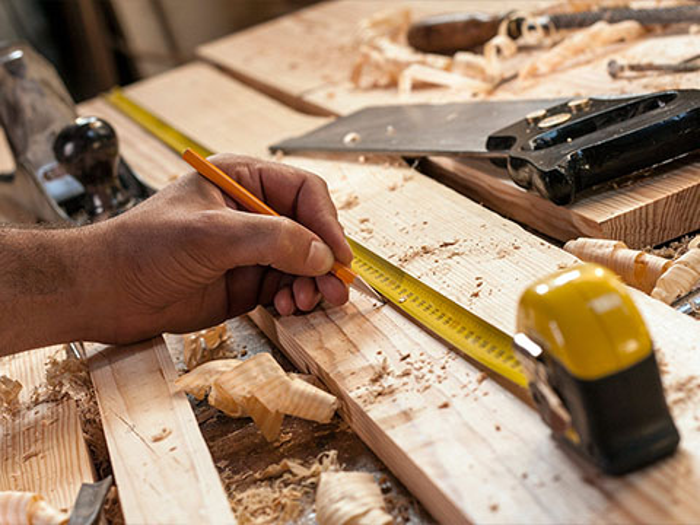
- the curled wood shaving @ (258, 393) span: 9.1 cm
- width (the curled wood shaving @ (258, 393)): 4.2 cm
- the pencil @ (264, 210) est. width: 0.6 cm
